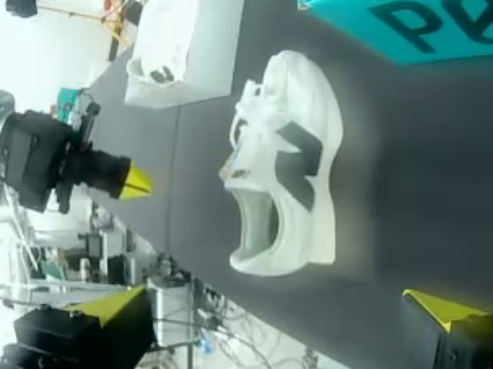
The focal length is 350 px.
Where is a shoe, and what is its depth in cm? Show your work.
Location: (285, 130)
Opposite edges: (274, 274), (287, 50)
Span in pixels = √((287 − 274)² + (274 − 50)²) = 224 px
Physical span ≈ 28.0 cm
Distance from the camera = focal length × physical span / span in pixels = 350 × 28.0 / 224 = 43.8 cm
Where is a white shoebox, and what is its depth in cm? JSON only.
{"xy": [202, 38], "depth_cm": 56.1}
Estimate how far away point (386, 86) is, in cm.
37.3
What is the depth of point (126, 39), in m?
4.27
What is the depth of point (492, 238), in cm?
27.3
